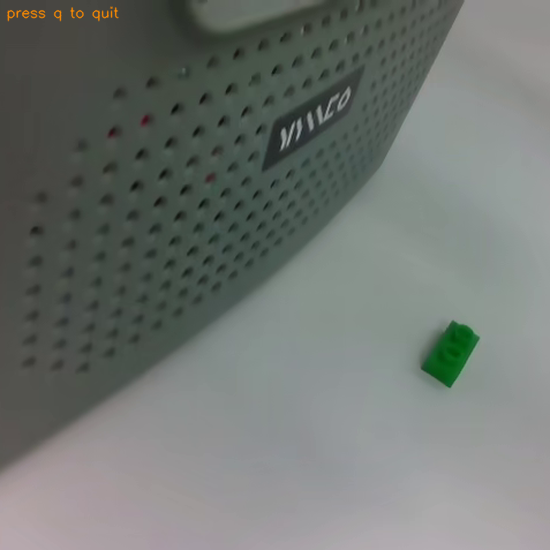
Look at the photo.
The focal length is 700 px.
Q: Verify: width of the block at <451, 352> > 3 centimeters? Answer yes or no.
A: No
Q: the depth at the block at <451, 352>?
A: 31.9 centimeters
